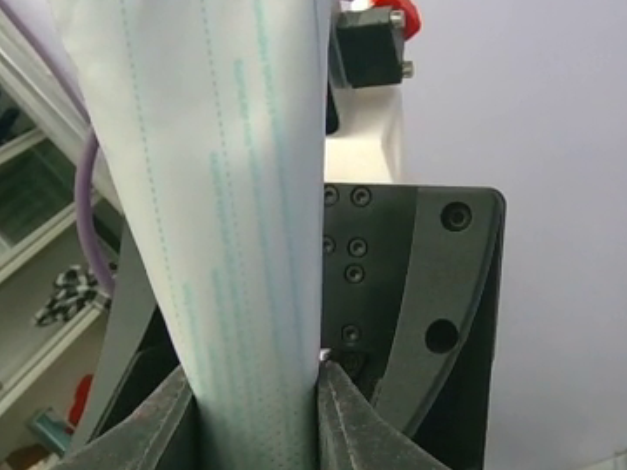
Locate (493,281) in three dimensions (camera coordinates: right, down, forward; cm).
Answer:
(4.8, 1.3, 18.3)

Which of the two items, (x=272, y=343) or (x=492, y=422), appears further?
(x=492, y=422)

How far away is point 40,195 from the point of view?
2584 mm

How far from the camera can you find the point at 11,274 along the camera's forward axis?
2251 millimetres

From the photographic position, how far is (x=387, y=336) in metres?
0.196

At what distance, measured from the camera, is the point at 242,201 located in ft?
0.367

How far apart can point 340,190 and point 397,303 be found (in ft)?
0.122

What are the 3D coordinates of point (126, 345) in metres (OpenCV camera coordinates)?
(-0.052, 0.031, 0.185)

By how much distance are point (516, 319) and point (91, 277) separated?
6.916ft

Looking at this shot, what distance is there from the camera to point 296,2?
9.8 cm

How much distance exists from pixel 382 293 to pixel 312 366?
67 millimetres

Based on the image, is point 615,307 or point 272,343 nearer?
point 272,343

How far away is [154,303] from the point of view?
0.636ft

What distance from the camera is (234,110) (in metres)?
0.104

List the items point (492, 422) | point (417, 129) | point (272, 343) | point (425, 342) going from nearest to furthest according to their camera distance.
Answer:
point (272, 343) < point (425, 342) < point (417, 129) < point (492, 422)

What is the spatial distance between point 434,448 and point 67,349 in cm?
243.1

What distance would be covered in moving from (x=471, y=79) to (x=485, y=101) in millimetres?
22

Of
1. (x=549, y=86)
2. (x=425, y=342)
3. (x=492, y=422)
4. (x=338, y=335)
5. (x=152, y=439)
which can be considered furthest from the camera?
(x=492, y=422)

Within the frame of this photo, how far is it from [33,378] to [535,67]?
2.017 meters

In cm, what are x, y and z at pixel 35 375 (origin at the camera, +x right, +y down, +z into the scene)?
(-90.1, 45.5, 215.2)

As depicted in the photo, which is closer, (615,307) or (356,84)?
(356,84)

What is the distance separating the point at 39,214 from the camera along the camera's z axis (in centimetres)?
252.9

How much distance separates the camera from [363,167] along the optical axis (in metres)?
0.217
